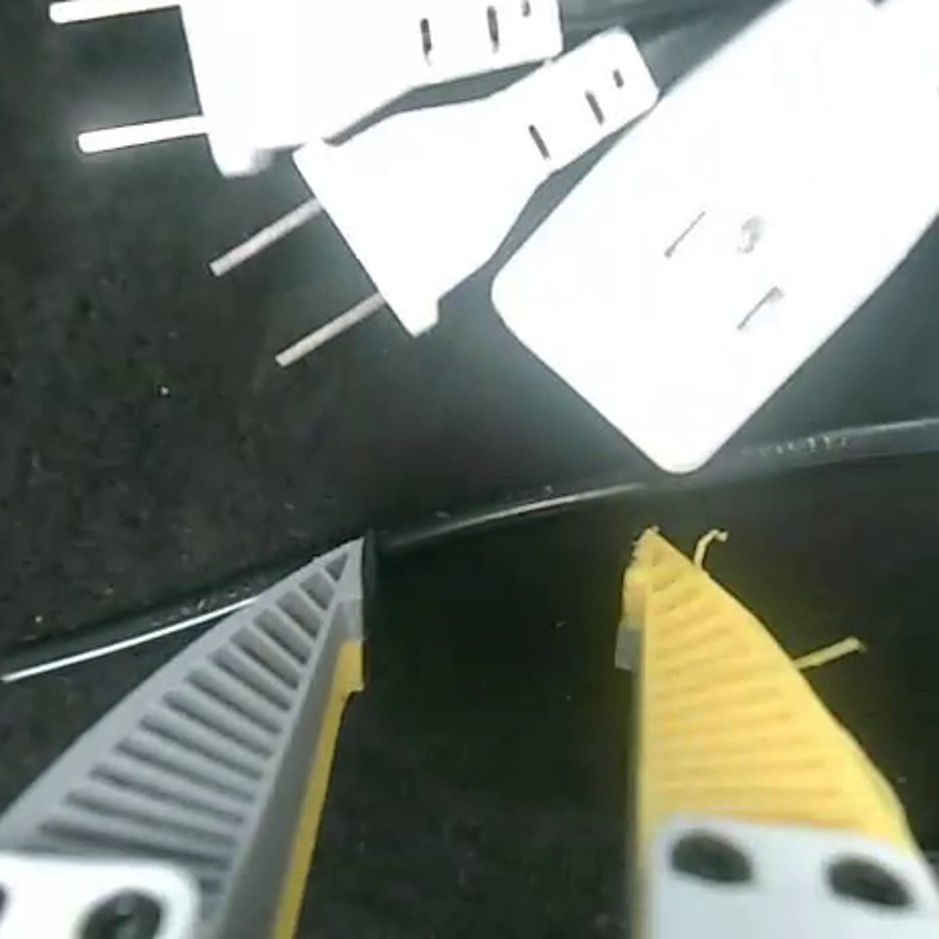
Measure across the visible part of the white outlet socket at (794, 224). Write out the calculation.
Actual span ≈ 3.2 cm
Edge pixels: (665, 98), (867, 296)
Apparent span = √((867 - 665)² + (296 - 98)²) = 283 px
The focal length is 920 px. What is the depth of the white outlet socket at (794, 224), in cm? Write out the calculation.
Distance from the camera = focal length × actual span / apparent span = 920 × 3.2 / 283 = 10.4 cm
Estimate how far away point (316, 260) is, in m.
0.116
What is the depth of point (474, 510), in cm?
12.6
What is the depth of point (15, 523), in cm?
12.3
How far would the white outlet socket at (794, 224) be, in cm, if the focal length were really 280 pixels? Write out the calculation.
Distance from the camera = focal length × actual span / apparent span = 280 × 3.2 / 283 = 3.2 cm
